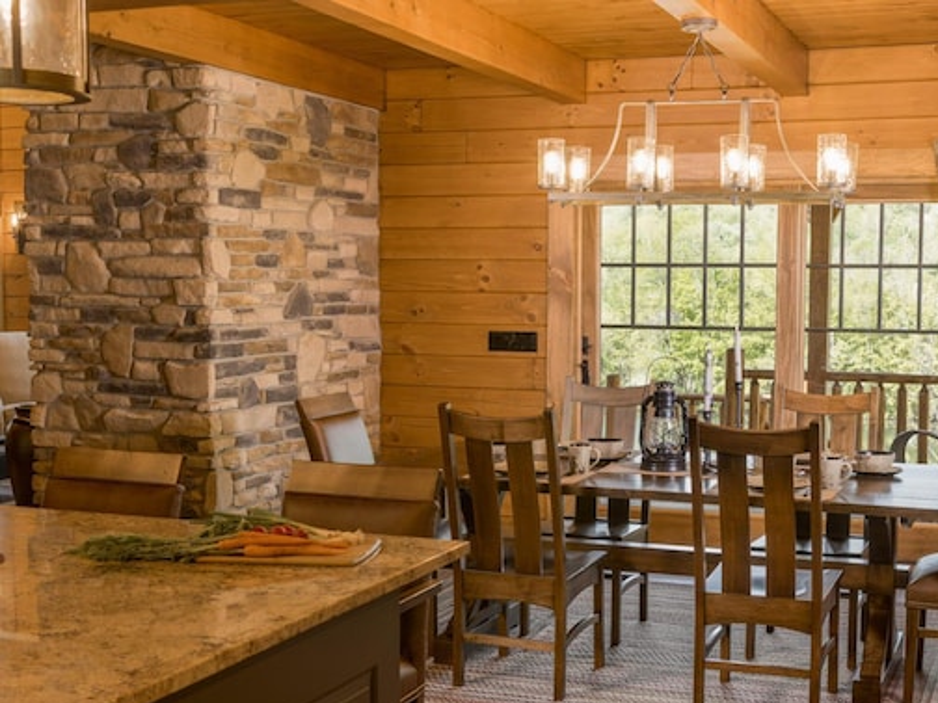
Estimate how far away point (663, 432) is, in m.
5.203
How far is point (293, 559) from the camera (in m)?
2.678
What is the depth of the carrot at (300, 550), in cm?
269.1
